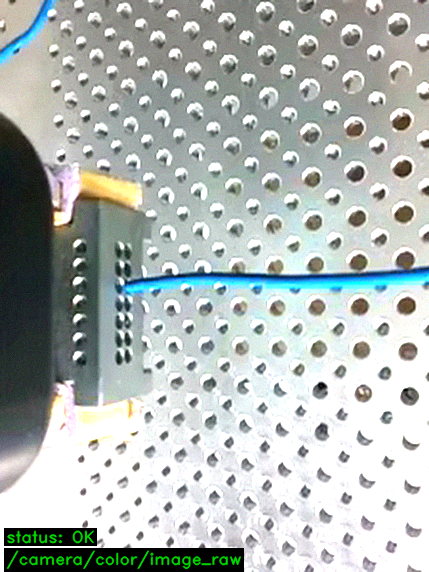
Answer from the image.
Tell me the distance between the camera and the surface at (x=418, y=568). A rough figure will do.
Depth: 26 cm.
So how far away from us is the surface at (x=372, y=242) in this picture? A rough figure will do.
The camera is 26 cm from the surface at (x=372, y=242).
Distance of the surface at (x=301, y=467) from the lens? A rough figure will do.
Approximately 28 cm.
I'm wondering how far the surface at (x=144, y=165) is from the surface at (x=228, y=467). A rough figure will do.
17 cm or so.
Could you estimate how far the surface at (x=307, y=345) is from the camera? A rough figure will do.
It's roughly 27 cm from the lens.
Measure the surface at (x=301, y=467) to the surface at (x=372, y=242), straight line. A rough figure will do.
11 cm
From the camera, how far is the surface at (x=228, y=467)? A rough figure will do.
Roughly 30 cm from the viewpoint.
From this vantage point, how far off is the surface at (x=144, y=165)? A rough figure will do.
Roughly 31 cm from the viewpoint.
